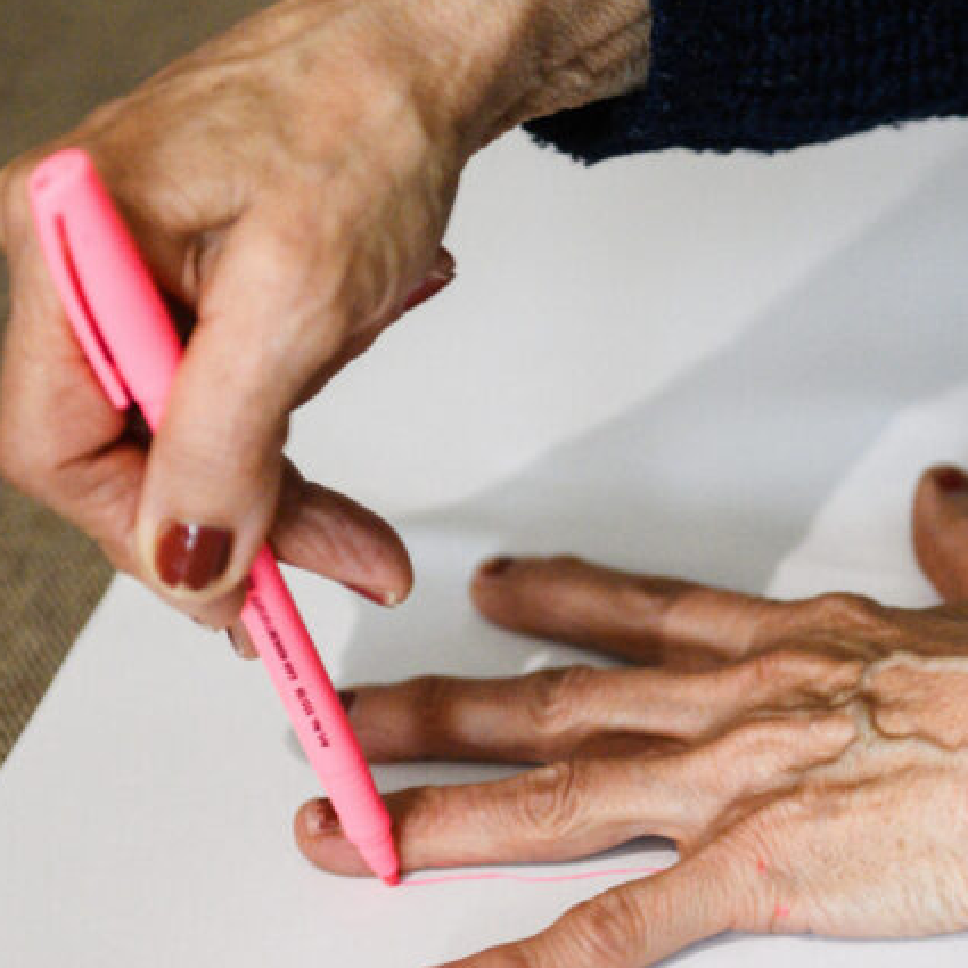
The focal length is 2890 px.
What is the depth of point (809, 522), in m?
0.649
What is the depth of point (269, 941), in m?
0.555
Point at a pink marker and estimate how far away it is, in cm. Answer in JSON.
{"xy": [146, 383], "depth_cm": 49.2}
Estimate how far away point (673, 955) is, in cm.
55.2
